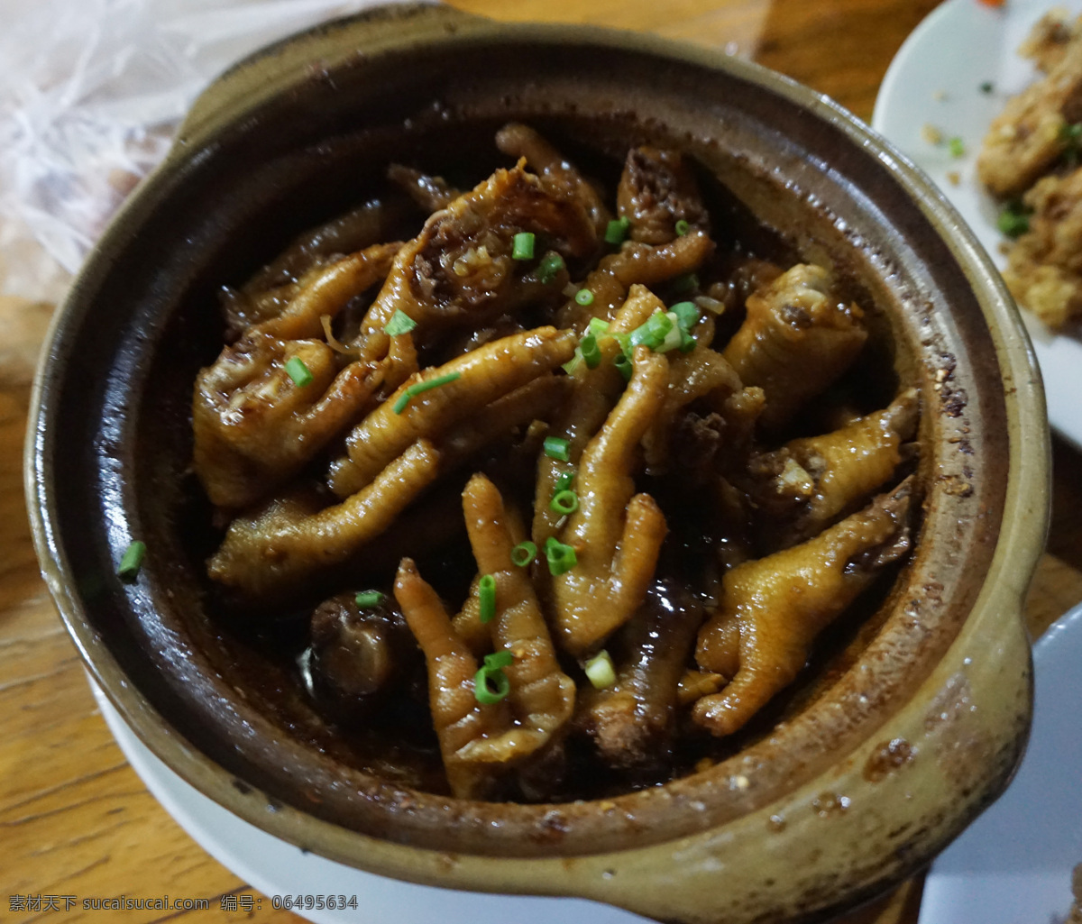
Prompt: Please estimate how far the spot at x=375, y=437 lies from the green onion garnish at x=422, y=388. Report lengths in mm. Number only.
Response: 15

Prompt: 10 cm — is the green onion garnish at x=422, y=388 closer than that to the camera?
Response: no

